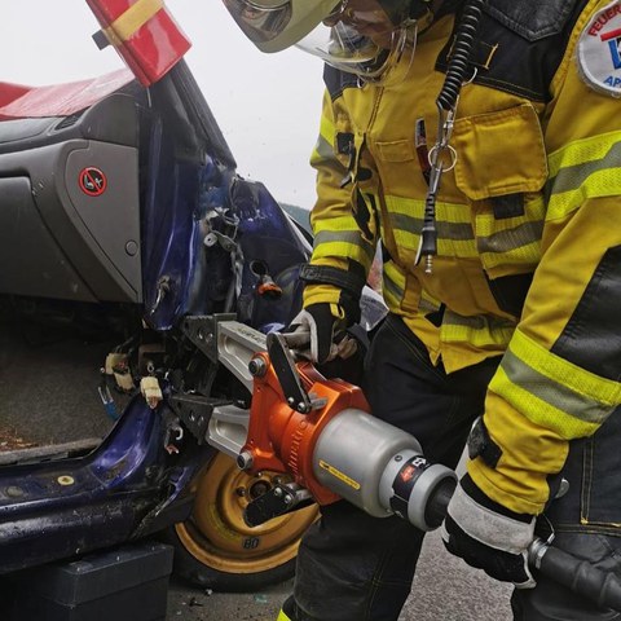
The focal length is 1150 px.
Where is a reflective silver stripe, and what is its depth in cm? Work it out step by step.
Position in the image: (553, 391)
Endpoints: (502, 362), (604, 419)
Apparent size = sqrt((604 - 502)**2 + (419 - 362)**2) = 117 px
Physical size ~ 17.9 cm
Depth = focal length * physical size / apparent size = 1150 * 17.9 / 117 = 175.9 cm
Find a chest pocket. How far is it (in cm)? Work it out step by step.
Position in the image: (503, 186)
Endpoints: (496, 111), (511, 274)
Apparent size = sqrt((511 - 496)**2 + (274 - 111)**2) = 164 px
Physical size ~ 26.4 cm
Depth = focal length * physical size / apparent size = 1150 * 26.4 / 164 = 185.1 cm
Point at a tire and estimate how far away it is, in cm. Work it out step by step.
Position in the image: (230, 537)
Endpoints: (194, 480), (274, 584)
Apparent size = sqrt((274 - 194)**2 + (584 - 480)**2) = 131 px
Physical size ~ 33.5 cm
Depth = focal length * physical size / apparent size = 1150 * 33.5 / 131 = 294.1 cm
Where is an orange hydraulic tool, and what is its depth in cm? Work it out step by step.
Position in the image: (318, 437)
Endpoints: (212, 339), (440, 520)
Apparent size = sqrt((440 - 212)**2 + (520 - 339)**2) = 291 px
Physical size ~ 52.7 cm
Depth = focal length * physical size / apparent size = 1150 * 52.7 / 291 = 208.3 cm
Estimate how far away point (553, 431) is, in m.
1.759
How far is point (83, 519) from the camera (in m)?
2.471
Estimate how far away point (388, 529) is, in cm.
222.3
